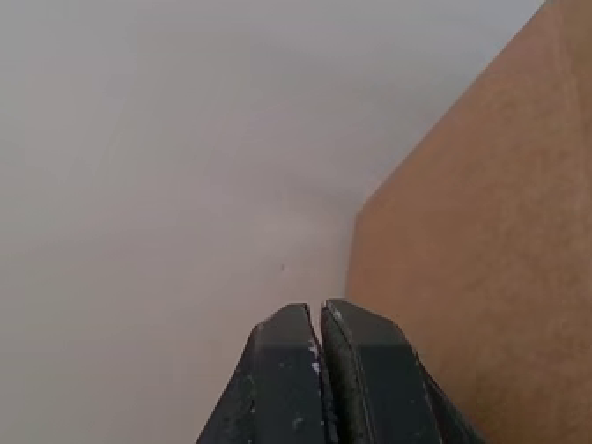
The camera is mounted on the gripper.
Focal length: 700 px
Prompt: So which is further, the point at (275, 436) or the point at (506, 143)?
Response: The point at (506, 143).

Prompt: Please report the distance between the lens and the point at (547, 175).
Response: 9.7 cm.

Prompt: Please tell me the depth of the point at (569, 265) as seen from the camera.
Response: 8.3 cm.

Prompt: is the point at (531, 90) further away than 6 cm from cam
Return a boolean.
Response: True

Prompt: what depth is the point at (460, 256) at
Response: 10.6 cm.

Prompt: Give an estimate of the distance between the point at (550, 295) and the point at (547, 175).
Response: 2.0 cm.

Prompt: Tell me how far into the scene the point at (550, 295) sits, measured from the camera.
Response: 8.4 cm.

